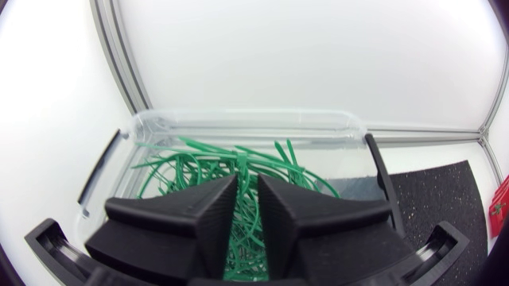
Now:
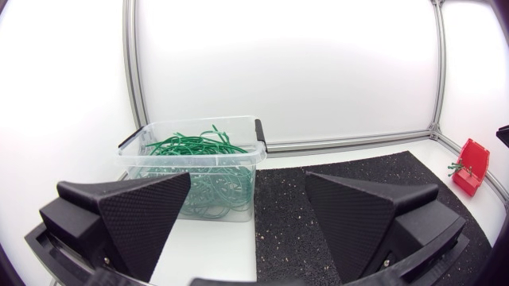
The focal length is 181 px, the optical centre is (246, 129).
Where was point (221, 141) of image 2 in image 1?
[280, 157]
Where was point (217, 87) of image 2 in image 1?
[264, 32]
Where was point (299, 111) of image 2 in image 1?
[385, 88]
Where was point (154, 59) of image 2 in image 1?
out of view
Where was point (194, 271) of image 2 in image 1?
out of view
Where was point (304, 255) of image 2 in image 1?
out of view
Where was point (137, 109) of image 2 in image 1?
[124, 75]
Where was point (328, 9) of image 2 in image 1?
out of view
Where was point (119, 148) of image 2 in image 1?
[83, 209]
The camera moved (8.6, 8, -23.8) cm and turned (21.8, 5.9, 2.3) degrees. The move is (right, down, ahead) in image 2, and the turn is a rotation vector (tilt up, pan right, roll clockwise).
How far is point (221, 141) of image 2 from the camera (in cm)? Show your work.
Match in image 1: (280, 157)
Lens distortion: small
Without the rotation = (280, 157) rotated by (-21.8, -5.9, -2.3) degrees = (267, 234)
Disparity in y = 234 − 141 = 93 px
Pixels from centre = 234 − 129 = 105 px
Depth = (focal length × move down − pixels from centre × move ahead) / disparity = (181 × 8 − 105 × (-23.8)) / 93 = (1448 − (-2499)) / 93 = 3947 / 93 = 42.4 cm
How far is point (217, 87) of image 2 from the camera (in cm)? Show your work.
Match in image 1: (264, 32)
Lens distortion: too large to triangulate
Estimated depth ≈ 53.7 cm
